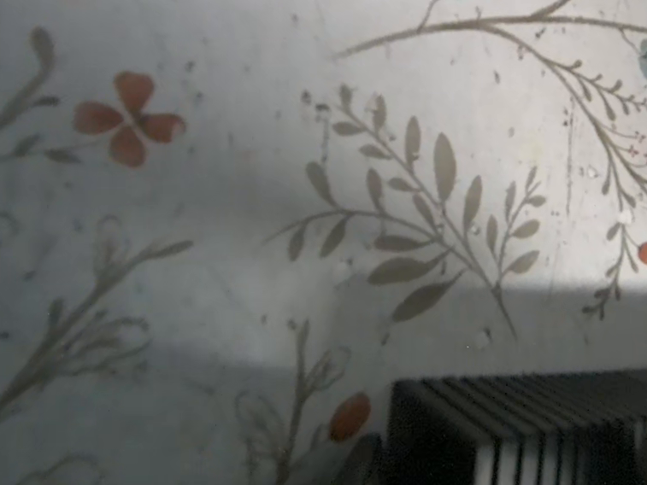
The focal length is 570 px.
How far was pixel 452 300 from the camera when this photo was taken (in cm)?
11.0

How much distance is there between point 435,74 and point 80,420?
7.2 cm

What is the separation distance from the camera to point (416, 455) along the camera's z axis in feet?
0.318

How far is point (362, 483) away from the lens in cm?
9.0

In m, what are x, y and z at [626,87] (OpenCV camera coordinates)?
(0.070, -0.033, 0.119)

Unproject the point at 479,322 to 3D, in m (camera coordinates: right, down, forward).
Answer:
(0.030, 0.015, 0.112)

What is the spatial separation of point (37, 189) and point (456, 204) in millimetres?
63

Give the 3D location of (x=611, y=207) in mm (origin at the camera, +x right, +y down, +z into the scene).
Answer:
(64, -6, 120)

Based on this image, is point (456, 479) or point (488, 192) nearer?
point (456, 479)

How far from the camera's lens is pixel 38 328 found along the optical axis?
0.093 meters

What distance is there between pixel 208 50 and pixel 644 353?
110 millimetres

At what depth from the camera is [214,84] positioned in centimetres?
9.6

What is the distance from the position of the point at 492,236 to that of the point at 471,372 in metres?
0.024

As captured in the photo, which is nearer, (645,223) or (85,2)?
(85,2)

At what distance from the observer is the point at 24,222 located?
0.092 m

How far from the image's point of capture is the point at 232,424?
10.1 centimetres

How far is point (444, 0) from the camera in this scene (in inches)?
4.10

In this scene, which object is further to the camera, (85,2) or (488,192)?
(488,192)

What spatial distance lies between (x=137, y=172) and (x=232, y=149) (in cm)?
1.3

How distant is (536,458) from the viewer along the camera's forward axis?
85mm

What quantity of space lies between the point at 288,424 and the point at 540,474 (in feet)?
0.133
